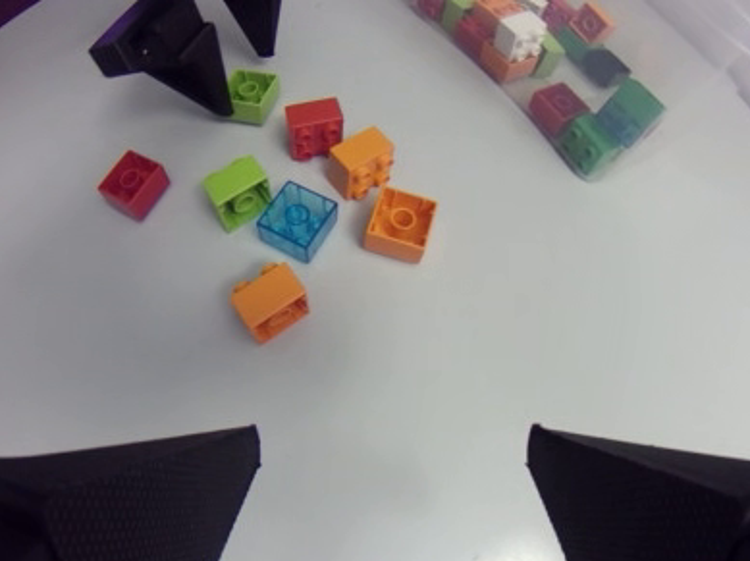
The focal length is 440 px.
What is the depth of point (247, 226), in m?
0.237
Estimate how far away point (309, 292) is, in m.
0.231
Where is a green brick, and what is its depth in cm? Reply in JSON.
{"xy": [251, 85], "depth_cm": 24.5}
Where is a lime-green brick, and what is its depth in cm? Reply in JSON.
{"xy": [238, 189], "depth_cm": 20.8}
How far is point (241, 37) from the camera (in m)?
0.283
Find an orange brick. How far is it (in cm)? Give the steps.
Pixel: (401, 220)
Edge pixels: (370, 216), (427, 233)
Size in pixels = √((427 − 370)² + (233 − 216)²) = 59 px
Real size ≈ 3.2 cm
Distance from the camera = focal length × real size / size in pixels = 440 × 3.2 / 59 = 23.9 cm
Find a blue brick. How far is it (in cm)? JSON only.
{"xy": [297, 218], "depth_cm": 22.2}
